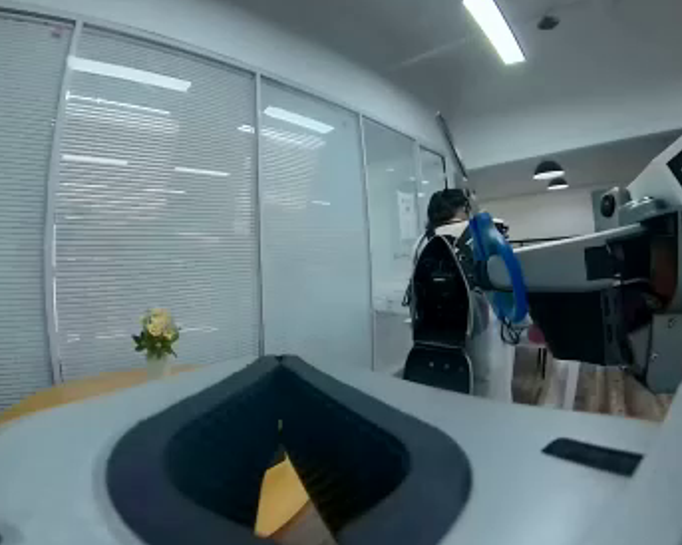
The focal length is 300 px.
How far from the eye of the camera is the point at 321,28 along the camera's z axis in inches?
81.15

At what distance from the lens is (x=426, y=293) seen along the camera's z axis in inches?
54.67

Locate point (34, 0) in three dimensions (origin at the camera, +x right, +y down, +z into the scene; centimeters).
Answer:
(-137.4, -121.7, 55.7)

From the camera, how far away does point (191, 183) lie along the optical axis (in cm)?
135.5

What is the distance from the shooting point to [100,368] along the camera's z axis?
1070 millimetres

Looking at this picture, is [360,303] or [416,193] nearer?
[360,303]

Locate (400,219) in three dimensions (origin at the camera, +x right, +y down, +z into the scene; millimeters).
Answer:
(597, -507, 2973)

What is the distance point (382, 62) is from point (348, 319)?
8.773 ft

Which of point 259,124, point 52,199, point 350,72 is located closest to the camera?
point 52,199

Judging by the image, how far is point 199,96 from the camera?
1.337 metres

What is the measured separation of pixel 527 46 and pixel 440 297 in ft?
11.367

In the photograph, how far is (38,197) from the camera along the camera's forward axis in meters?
0.812

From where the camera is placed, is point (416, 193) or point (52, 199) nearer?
point (52, 199)

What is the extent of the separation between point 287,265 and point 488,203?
4.333m

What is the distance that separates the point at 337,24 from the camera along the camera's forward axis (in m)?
2.210

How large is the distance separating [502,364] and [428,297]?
1.462ft

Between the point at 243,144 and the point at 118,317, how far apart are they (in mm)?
1168

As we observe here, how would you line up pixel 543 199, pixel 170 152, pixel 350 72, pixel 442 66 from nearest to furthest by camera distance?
pixel 170 152 < pixel 350 72 < pixel 442 66 < pixel 543 199

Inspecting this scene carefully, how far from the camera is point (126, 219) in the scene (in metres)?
1.120

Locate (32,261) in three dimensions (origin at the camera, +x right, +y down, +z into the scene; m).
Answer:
(-1.216, 0.019, 0.825)

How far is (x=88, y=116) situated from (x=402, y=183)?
2.762 m

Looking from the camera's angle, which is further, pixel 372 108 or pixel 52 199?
pixel 372 108

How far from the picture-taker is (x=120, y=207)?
1.091m
